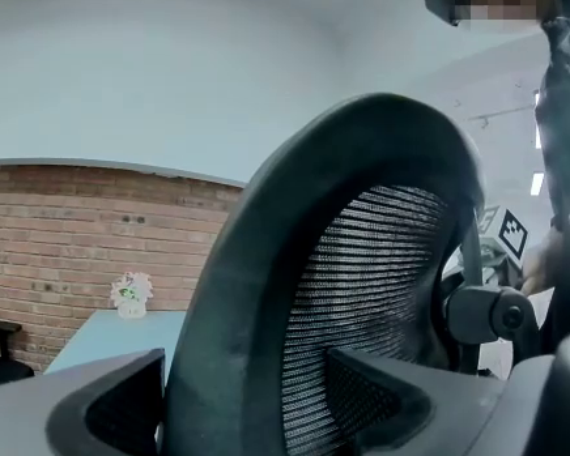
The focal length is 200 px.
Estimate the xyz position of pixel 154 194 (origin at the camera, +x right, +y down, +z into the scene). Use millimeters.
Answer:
(-624, -186, 838)

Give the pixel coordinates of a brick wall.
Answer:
[26, 241]

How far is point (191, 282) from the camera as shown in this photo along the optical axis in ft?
3.01

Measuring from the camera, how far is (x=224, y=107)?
94.9 centimetres

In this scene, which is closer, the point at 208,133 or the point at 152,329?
the point at 152,329

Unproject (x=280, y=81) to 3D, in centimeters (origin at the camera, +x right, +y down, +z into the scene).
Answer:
(0.2, -93.1, 114.3)

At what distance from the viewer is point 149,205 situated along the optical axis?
2.703ft

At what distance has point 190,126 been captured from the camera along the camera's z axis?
0.85 m

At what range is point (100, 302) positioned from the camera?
65.3cm

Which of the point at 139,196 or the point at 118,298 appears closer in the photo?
the point at 118,298

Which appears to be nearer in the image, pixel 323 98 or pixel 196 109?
pixel 196 109

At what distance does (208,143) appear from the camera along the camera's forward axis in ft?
2.96

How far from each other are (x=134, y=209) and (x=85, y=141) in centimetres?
39.8

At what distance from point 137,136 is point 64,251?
2.152 ft

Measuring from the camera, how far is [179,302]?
87.6 cm

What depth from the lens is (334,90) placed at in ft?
4.50

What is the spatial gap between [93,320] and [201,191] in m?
0.81

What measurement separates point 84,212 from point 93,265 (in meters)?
0.27
